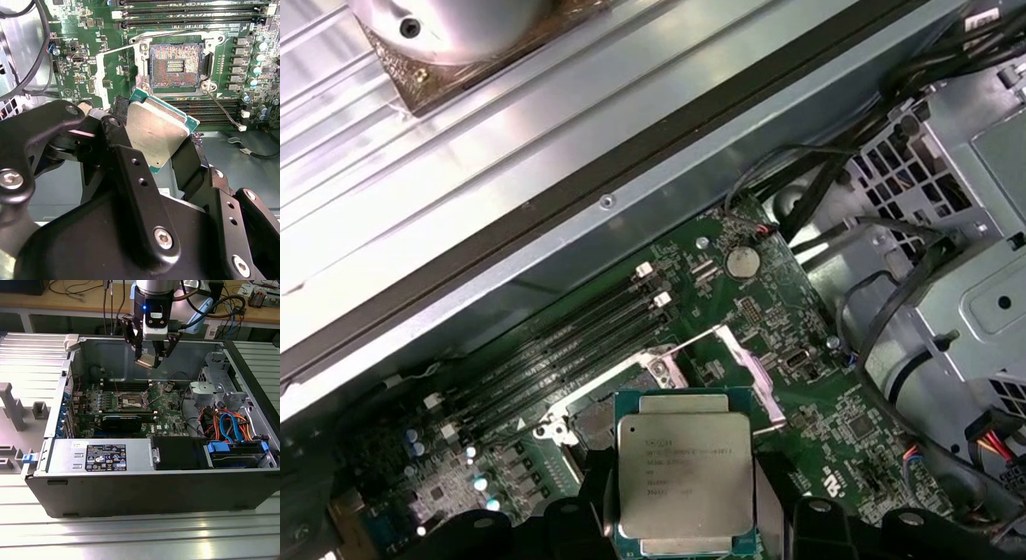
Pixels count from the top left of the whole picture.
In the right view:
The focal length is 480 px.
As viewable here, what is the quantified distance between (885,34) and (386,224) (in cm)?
30.3

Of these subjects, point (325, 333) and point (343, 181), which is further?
point (343, 181)

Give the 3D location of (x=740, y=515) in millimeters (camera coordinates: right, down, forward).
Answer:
(27, 72, 144)

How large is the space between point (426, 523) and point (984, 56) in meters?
0.387

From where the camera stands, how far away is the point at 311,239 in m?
0.316

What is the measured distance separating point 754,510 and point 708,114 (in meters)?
0.124

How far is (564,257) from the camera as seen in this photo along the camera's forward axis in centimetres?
21.1

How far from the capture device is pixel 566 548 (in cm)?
9.0

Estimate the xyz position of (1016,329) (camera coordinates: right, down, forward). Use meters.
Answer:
(0.163, 0.022, 0.209)

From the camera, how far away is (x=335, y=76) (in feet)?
1.065

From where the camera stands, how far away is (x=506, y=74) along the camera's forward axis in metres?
0.321

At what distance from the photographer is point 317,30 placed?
1.075 ft

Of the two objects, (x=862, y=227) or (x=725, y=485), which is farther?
(x=862, y=227)

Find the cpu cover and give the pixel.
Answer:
[748, 367]

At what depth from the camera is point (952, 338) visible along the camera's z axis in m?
0.210

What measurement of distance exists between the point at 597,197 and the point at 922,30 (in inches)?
5.09

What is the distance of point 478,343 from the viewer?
0.294 meters

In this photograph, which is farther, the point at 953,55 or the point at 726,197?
the point at 726,197
